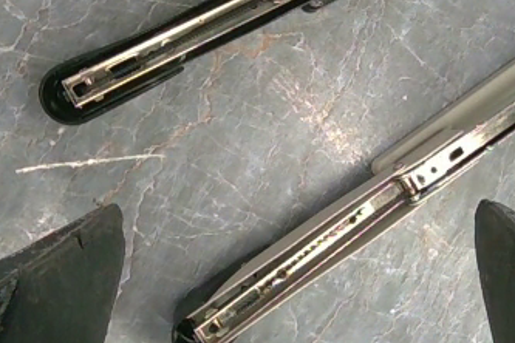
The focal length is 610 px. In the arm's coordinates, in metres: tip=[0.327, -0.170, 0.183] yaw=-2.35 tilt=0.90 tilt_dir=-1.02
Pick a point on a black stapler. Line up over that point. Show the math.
Black stapler: pixel (268, 2)
Where the gripper would land: (207, 179)
Error right in the picture ~ 0.026 m
Error up in the picture ~ 0.088 m
Picture right, in the arm's axes = (cos(yaw), sin(yaw)) = (cos(-2.35), sin(-2.35)) = (-0.703, -0.711)
Picture up, in the arm's axes = (-sin(yaw), cos(yaw)) = (0.711, -0.703)
Move = error right * picture right + error up * picture up = 0.026 * (-0.703, -0.711) + 0.088 * (0.711, -0.703) = (0.044, -0.080) m
Target = tip + move = (0.327, -0.170) + (0.044, -0.080) = (0.371, -0.250) m
Distance to move = sqrt(0.044**2 + (-0.080)**2) = 0.091 m
Lined up before moving (within 0.02 m)? 0.091 >= 0.02, so no
